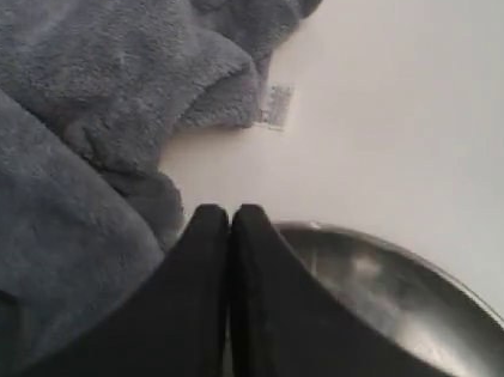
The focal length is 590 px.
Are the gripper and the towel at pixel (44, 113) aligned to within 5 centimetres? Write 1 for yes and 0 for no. 0
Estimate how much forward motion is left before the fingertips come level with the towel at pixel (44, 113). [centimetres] approx. 17.2 centimetres
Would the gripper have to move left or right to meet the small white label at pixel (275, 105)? right
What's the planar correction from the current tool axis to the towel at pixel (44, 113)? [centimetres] 8.6 centimetres left, 2.7 centimetres down
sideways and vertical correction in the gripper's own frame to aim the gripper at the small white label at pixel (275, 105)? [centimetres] 3.3 centimetres right, 4.4 centimetres down
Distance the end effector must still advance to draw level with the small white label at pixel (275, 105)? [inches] approx. 8.9 inches
